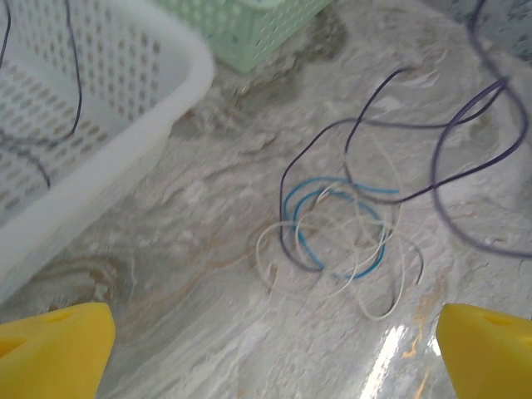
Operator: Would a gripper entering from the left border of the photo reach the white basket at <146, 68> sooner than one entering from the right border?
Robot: yes
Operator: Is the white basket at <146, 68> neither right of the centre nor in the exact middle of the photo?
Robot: yes
